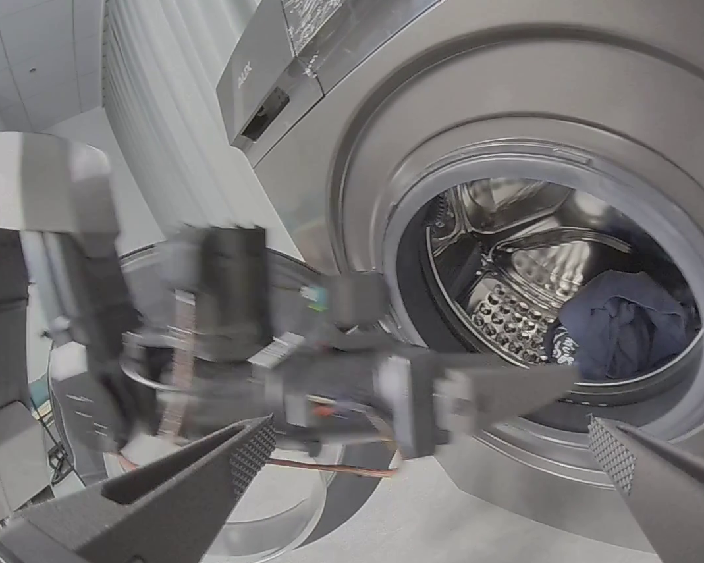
[request] Assess if the surface at 533,123 is at a larger distance from the camera than the surface at 645,490.
A: No
B: Yes
[reply] B
[request] Would the surface at 612,286 be more than 50 cm from the camera in this shot?
A: No
B: Yes
[reply] A
[request] Distance from camera: which is greater, the surface at 292,93 or the surface at 287,282?
A: the surface at 287,282
B: the surface at 292,93
[reply] A
